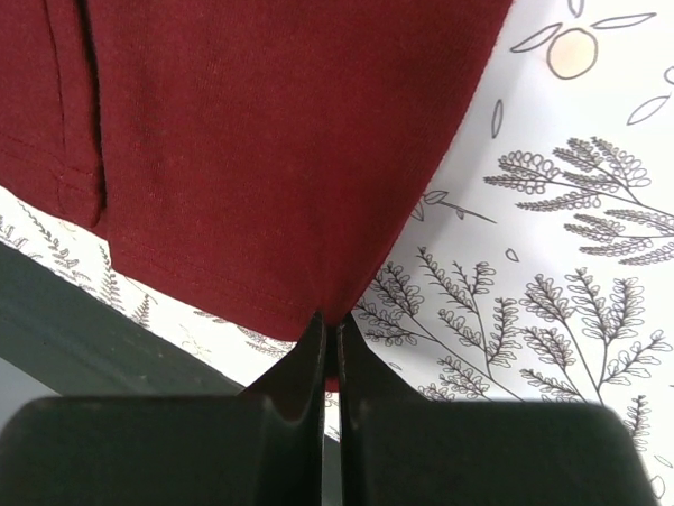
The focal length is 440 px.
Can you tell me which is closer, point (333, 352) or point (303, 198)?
point (333, 352)

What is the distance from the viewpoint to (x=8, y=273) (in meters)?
0.23

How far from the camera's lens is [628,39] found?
3.29 inches

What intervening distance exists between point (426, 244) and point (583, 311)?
0.148 feet

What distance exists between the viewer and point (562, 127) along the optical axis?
0.314 feet

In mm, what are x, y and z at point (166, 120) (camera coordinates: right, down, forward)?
(-51, -40, 132)

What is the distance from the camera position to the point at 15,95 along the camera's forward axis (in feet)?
0.50

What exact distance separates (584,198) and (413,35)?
5.4 cm

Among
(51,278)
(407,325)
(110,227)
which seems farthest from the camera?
(51,278)

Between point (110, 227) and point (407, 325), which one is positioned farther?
point (110, 227)

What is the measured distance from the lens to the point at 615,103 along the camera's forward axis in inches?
3.53

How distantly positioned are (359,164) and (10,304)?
0.771 ft

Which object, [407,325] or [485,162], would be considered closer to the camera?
[485,162]

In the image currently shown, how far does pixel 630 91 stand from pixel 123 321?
0.690 feet

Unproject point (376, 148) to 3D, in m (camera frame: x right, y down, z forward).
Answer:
(0.010, -0.026, 0.112)

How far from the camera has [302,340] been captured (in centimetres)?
11.4

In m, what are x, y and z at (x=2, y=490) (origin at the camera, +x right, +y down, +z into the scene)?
(-0.023, 0.016, 0.030)

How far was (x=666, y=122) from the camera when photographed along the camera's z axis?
88mm

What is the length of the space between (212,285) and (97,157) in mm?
59

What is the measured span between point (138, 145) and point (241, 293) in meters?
0.06

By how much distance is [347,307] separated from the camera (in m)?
0.14

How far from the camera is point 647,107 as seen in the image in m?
0.09

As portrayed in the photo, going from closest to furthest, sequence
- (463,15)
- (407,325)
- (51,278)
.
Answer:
(463,15) < (407,325) < (51,278)
